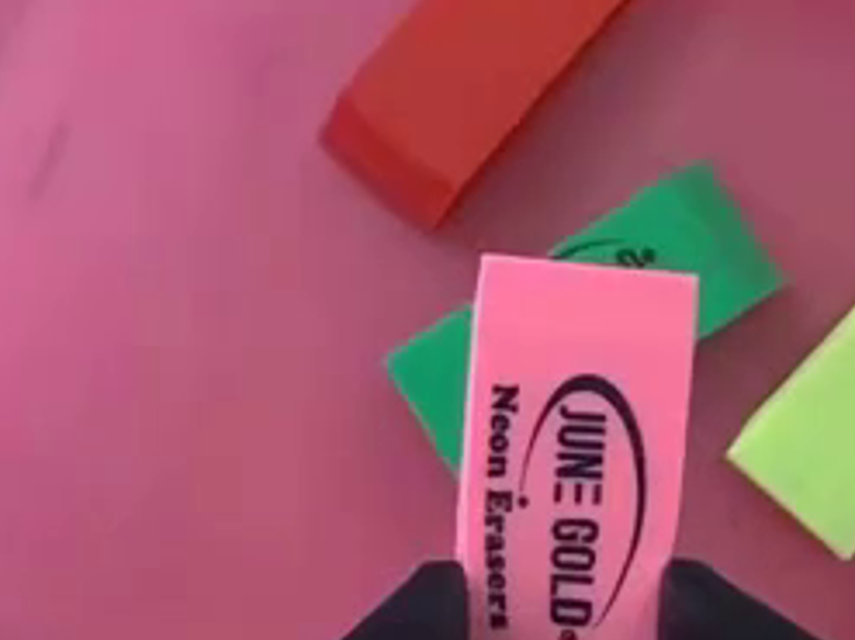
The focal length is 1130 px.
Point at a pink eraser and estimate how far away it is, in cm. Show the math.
Position in the image: (583, 330)
Opposite edges: (462, 495), (676, 514)
Apparent size = √((676 − 462)² + (514 − 495)²) = 215 px
True size ≈ 2.0 cm
Depth = focal length × true size ÷ apparent size = 1130 × 2.0 ÷ 215 = 10.5 cm
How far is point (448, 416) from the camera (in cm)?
14.2
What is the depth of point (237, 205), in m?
0.152
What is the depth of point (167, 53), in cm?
15.3
